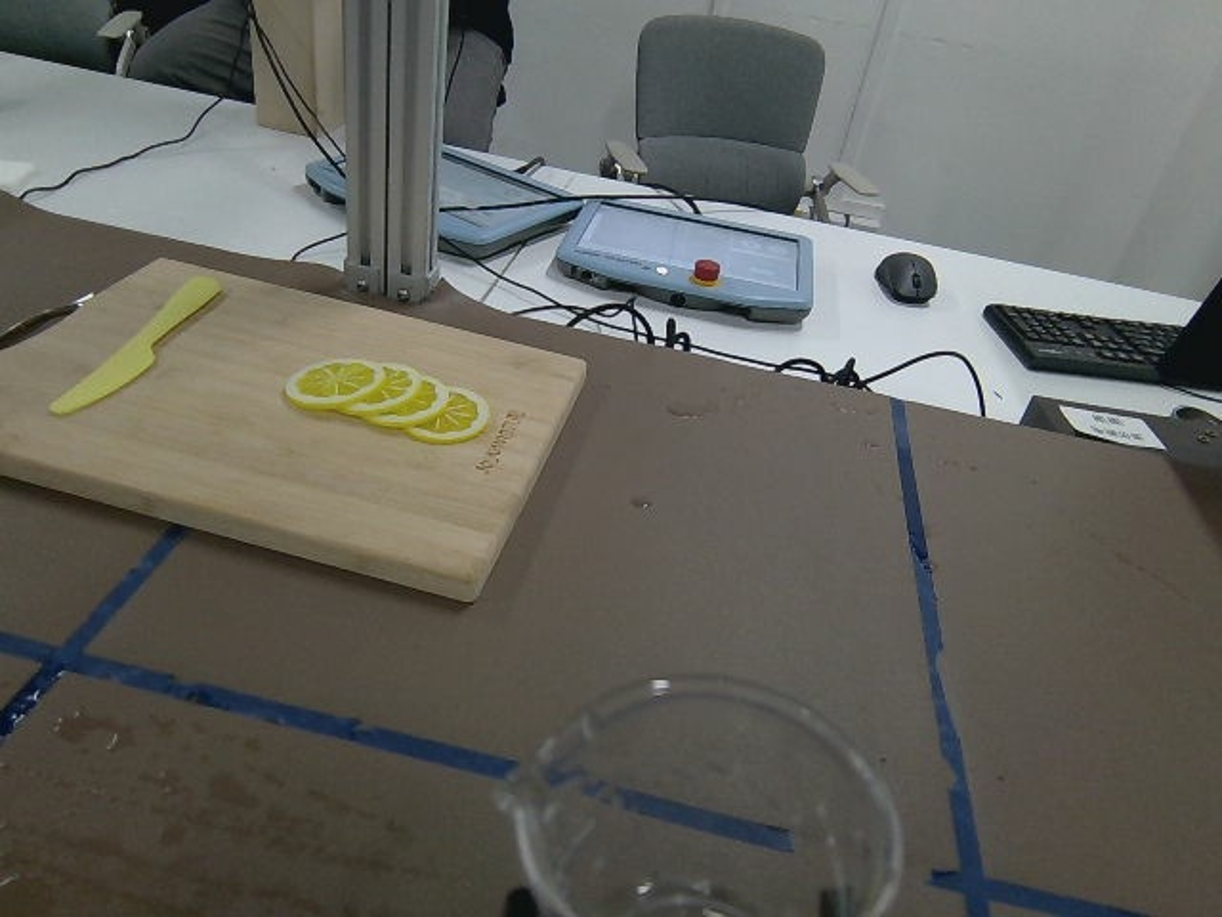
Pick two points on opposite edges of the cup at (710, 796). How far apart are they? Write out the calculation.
Actual span ≈ 16.8 cm
Opposite edges: (499, 796), (888, 796)
Span in pixels = 888 - 499 = 389 px
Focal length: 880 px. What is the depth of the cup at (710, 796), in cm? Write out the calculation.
Depth = focal length · actual span / span in pixels = 880 · 16.8 / 389 = 38.0 cm
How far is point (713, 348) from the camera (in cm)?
92.2
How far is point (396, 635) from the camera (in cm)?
42.0
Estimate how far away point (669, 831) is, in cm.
34.8
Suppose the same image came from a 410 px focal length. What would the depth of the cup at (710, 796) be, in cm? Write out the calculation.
Depth = focal length · actual span / span in pixels = 410 · 16.8 / 389 = 17.7 cm
